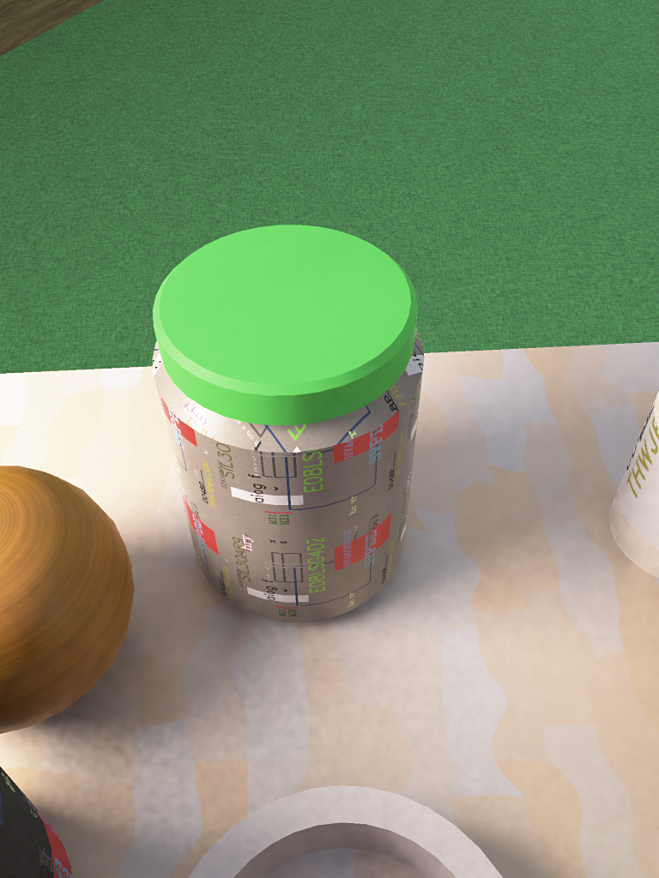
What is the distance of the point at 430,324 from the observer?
5.776ft

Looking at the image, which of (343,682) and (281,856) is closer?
(281,856)

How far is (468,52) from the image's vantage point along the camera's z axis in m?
2.668

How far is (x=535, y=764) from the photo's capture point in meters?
0.254

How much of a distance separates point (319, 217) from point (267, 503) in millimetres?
1897

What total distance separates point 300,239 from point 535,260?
1.778 meters

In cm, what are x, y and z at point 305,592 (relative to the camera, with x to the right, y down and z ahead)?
(-0.8, 5.0, 26.6)

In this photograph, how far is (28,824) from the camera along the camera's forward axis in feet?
0.650

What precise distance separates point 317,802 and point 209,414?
0.111 meters

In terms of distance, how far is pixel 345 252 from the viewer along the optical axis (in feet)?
0.781

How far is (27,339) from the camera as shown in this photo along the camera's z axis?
1.741 m

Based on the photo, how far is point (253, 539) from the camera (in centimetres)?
24.6

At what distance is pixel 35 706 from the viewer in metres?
0.229

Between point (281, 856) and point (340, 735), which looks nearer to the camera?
point (281, 856)

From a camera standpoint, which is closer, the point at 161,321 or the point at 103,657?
the point at 161,321

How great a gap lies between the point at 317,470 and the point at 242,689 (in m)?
0.094

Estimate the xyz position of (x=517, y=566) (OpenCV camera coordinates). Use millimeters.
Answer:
(70, 47, 302)

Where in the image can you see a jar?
(291, 415)
